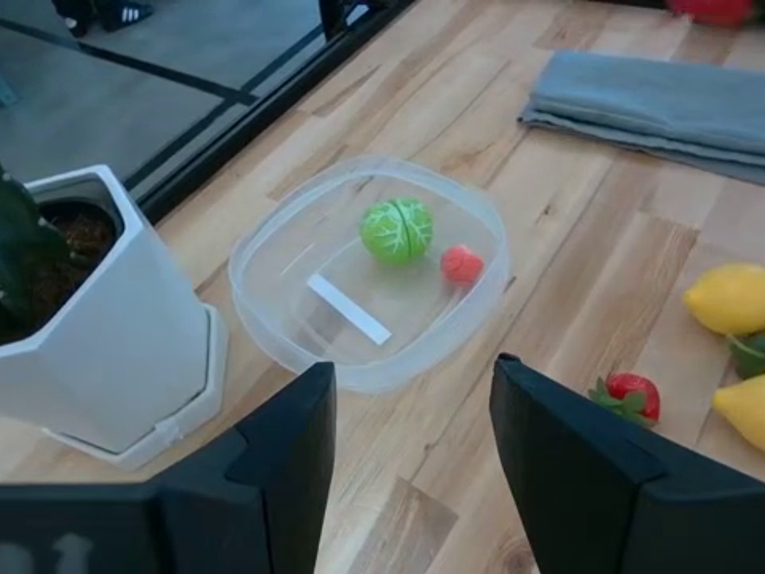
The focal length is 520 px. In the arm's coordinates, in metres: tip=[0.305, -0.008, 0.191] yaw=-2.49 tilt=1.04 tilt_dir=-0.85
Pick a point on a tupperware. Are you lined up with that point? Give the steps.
Tupperware: at (373, 271)
Going straight down, the gripper lands: below the image
Offset right in the image ≈ -0.026 m
Offset up in the image ≈ 0.206 m
Image right, in the arm's axes = (cos(yaw), sin(yaw)) = (cos(-2.49), sin(-2.49)) = (-0.795, -0.606)
Image up, in the arm's axes = (-sin(yaw), cos(yaw)) = (0.606, -0.795)
Move = offset right * image right + offset up * image up = -0.026 * (-0.795, -0.606) + 0.206 * (0.606, -0.795) = (0.146, -0.148) m
New position = tip + move = (0.305, -0.008) + (0.146, -0.148) = (0.451, -0.156) m
Distance to move = sqrt(0.146^2 + (-0.148)^2) = 0.208 m
Lined up (within 0.02 m)? 0.208 >= 0.02, so no
